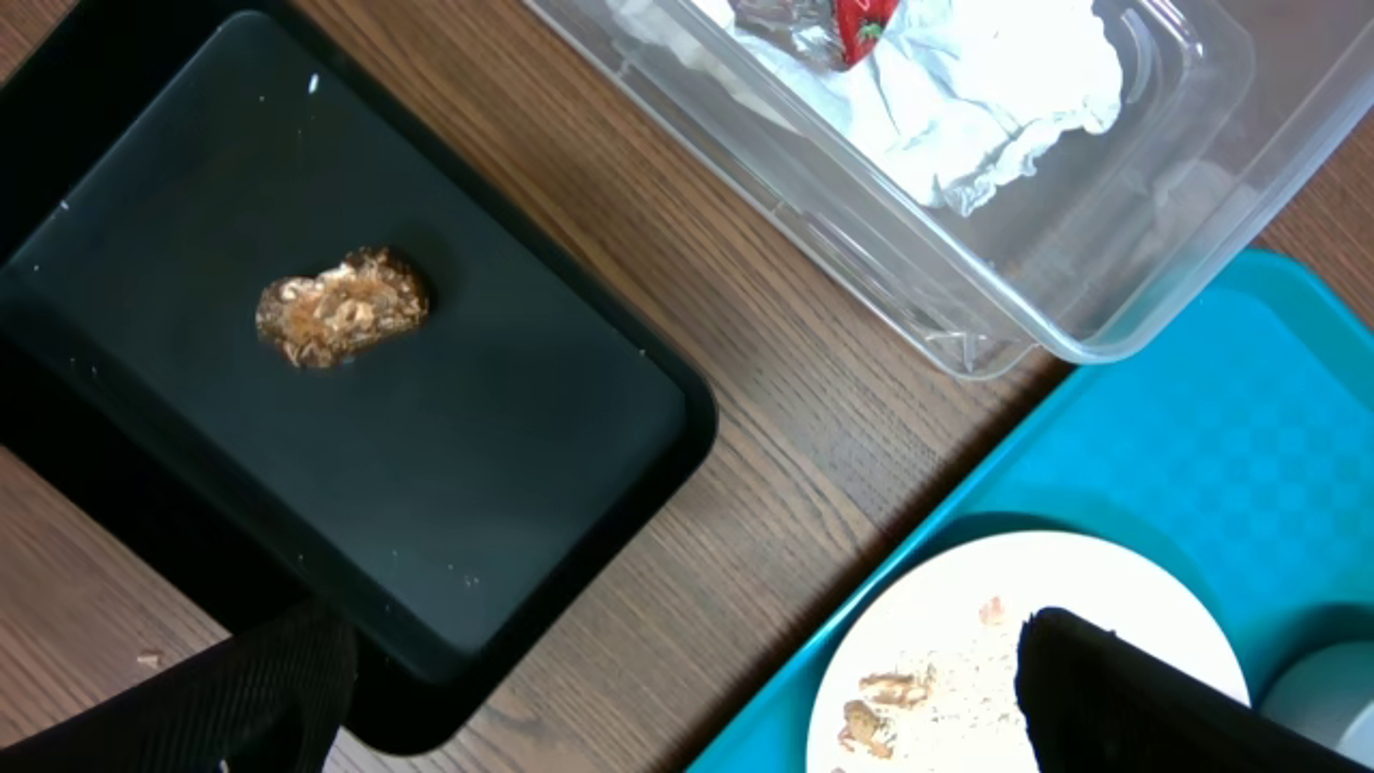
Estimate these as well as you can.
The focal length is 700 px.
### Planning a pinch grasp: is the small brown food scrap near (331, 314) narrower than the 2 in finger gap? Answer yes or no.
Yes

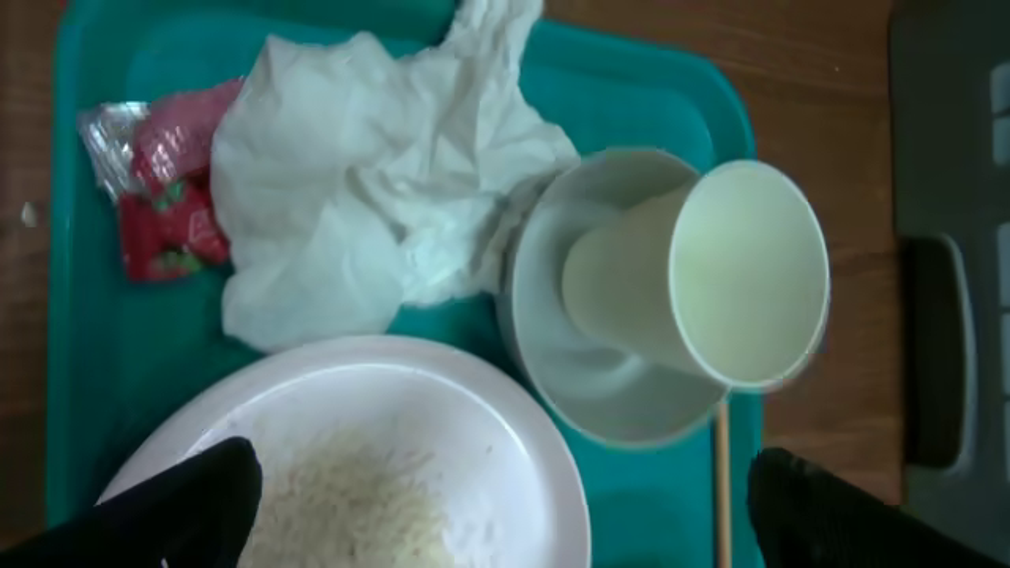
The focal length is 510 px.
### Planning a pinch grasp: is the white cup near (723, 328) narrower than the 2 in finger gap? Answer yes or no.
No

